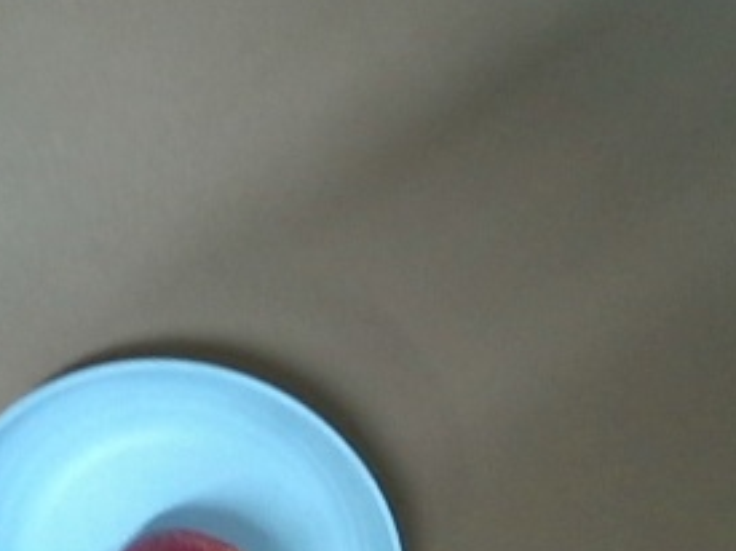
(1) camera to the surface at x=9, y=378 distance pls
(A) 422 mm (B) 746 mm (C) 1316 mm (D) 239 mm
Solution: (A)
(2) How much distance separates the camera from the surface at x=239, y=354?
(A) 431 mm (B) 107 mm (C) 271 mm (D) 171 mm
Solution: (A)
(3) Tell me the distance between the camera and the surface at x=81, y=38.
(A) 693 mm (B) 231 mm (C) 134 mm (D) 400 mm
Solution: (D)
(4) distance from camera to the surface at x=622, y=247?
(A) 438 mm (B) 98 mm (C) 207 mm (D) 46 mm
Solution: (A)
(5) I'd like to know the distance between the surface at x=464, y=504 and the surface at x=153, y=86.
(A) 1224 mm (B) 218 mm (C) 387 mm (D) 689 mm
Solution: (B)
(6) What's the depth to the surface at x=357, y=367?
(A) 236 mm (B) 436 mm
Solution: (B)
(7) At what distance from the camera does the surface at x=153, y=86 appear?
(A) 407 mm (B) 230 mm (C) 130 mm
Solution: (A)
